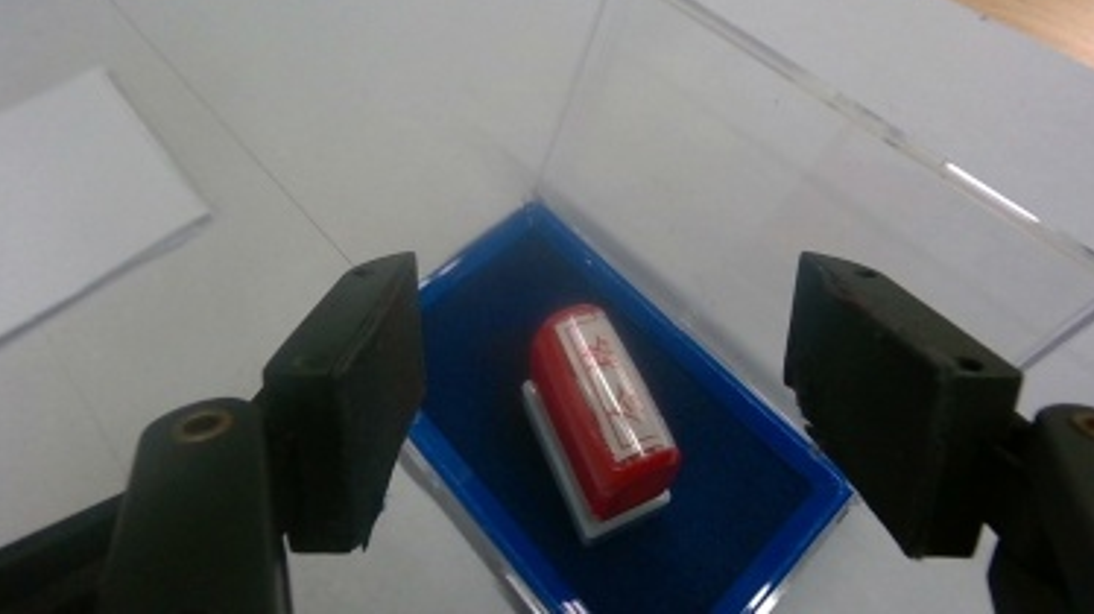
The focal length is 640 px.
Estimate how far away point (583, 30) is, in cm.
29.3
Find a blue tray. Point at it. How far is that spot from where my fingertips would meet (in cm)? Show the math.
Where the fingertips would meet: at (599, 299), depth: about 11.2 cm
Blue tray: at (706, 559), depth: about 16.5 cm
Ahead = object depth - fingertip depth = 16.5 - 11.2 = 5.3 cm
Right of the fingertips: about 3.2 cm
Down from the fingertips: about 7.1 cm
Distance = sqrt(ahead^2 + right^2 + down^2) = sqrt(5.3^2 + 3.2^2 + 7.1^2) = 9.4 cm
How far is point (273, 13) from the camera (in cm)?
29.9
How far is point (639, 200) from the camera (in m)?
0.24
